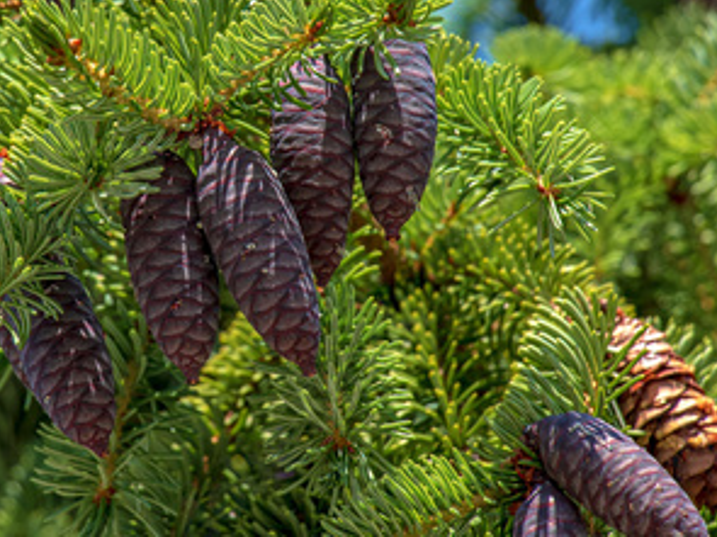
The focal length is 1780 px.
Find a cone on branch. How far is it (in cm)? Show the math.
Location: (258, 246)
Opposite edges: (210, 127), (309, 375)
Size in the image = sqrt((309 - 210)^2 + (375 - 127)^2) = 267 px
Actual size: about 4.5 cm
Distance from the camera = focal length * actual size / size in the image = 1780 * 4.5 / 267 = 30.0 cm
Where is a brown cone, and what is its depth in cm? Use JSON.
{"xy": [679, 419], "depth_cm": 34.4}
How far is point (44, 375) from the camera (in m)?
0.310
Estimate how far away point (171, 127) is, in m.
0.313
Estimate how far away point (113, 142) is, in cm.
30.8
